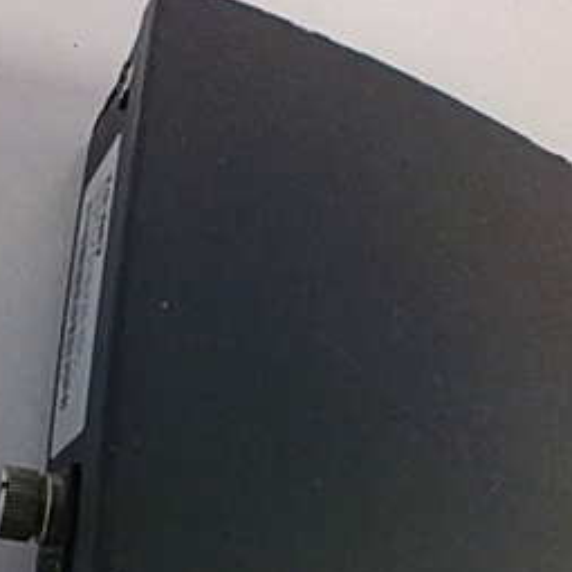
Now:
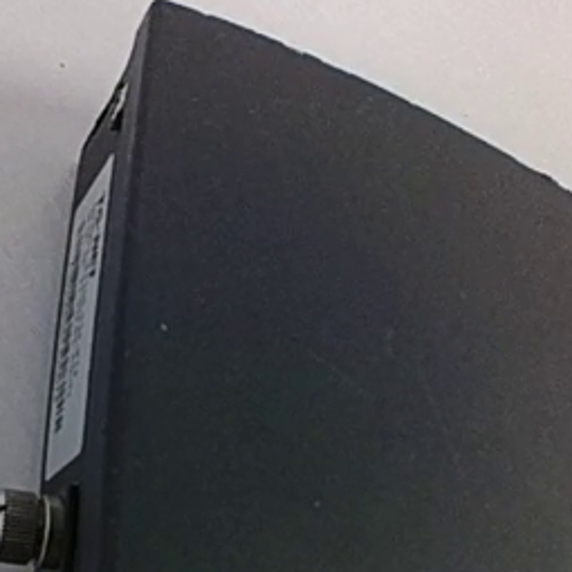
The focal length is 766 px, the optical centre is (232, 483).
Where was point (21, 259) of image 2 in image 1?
[32, 237]
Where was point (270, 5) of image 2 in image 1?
out of view
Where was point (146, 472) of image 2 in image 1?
[146, 449]
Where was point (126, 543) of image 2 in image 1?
[125, 520]
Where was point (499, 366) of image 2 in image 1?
[509, 348]
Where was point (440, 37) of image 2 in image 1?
[460, 17]
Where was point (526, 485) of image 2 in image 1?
[534, 469]
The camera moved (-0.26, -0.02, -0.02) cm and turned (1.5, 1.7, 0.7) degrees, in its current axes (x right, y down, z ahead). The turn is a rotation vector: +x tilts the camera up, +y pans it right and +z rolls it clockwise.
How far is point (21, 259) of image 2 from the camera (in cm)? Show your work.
In image 1: (32, 237)
Lens distortion: too large to triangulate
Depth by eye ≈ 13.1 cm
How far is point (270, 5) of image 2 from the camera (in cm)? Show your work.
In image 1: out of view, so can't triangulate
Depth by eye ≈ 17.7 cm
